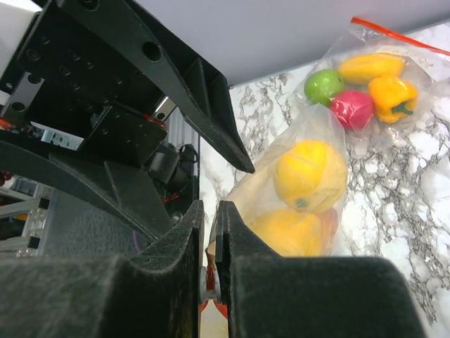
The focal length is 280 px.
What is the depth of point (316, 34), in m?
0.631
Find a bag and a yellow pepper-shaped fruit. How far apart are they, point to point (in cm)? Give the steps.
Bag: pixel (377, 77), depth ≈ 52.0 cm
Yellow pepper-shaped fruit: pixel (360, 70), depth ≈ 53.5 cm
Offset across the image ≈ 3.1 cm
Depth offset = 53.5 - 52.0 = 1.5 cm
Total distance = sqrt(offset across the image^2 + depth offset^2) = sqrt(3.1^2 + 1.5^2) = 3.4 cm
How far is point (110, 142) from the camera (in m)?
0.191
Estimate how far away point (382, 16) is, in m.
0.591
